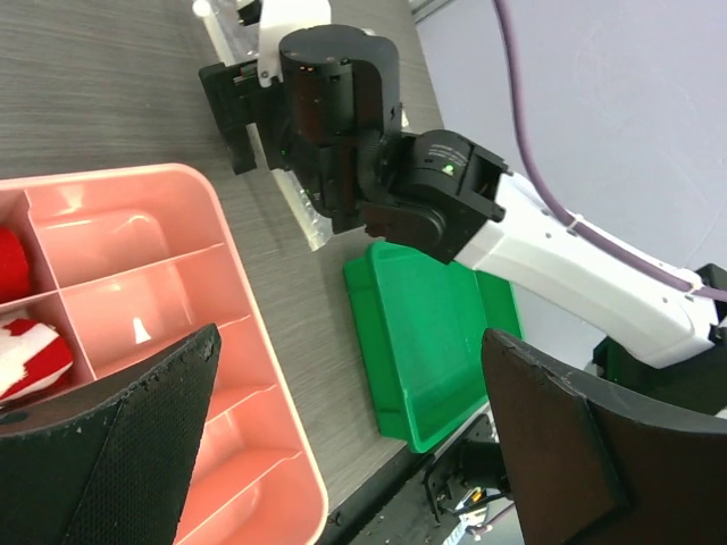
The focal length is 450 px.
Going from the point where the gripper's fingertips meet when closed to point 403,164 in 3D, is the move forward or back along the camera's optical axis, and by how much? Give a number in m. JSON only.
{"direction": "forward", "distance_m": 0.150}

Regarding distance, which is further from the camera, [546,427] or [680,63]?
[680,63]

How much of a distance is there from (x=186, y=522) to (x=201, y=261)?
0.191 meters

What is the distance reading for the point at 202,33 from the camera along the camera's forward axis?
46.2 centimetres

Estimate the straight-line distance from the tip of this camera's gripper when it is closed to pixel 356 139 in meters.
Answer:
0.169

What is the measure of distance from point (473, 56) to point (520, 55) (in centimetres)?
9.0

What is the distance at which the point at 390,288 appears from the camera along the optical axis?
618 mm

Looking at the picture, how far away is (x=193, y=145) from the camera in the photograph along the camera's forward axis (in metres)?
0.430

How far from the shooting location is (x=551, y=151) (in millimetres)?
787

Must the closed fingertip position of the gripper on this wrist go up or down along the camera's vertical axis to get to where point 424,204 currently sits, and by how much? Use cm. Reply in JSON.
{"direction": "up", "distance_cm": 6.3}

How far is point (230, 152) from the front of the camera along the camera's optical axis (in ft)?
1.315

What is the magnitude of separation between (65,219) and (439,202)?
0.891ft

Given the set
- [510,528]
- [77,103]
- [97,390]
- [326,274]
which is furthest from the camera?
[510,528]

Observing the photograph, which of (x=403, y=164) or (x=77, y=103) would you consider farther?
(x=77, y=103)

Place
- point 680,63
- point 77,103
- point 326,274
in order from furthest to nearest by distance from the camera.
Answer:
1. point 680,63
2. point 326,274
3. point 77,103

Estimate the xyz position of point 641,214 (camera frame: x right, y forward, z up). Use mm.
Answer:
(455, 727, 100)

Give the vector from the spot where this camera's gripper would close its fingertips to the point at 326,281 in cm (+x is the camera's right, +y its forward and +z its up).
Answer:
(-4.2, 38.2, 1.1)

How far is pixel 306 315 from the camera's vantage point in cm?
49.6

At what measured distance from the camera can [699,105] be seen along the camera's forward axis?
0.655m

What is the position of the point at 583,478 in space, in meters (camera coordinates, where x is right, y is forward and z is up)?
(0.040, 0.080, -0.037)

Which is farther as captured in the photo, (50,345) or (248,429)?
(248,429)

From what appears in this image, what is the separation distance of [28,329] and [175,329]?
129 mm

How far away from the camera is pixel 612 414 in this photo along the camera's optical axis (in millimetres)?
70

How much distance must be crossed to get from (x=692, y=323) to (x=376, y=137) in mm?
238

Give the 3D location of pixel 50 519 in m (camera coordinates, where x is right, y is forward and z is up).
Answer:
(-0.046, 0.064, -0.035)

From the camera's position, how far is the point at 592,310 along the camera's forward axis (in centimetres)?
30.7

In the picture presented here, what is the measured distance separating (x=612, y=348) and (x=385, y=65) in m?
0.297
